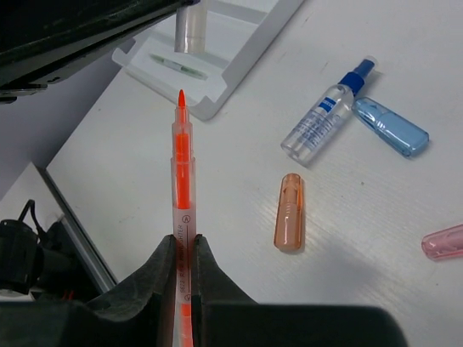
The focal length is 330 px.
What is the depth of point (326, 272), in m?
0.319
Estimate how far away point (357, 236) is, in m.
0.316
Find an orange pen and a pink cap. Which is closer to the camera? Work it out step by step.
Orange pen: pixel (184, 213), depth: about 13.4 cm
Pink cap: pixel (443, 244), depth: about 27.0 cm
Depths: 13.4 < 27.0
Answer: orange pen
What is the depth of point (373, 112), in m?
0.337
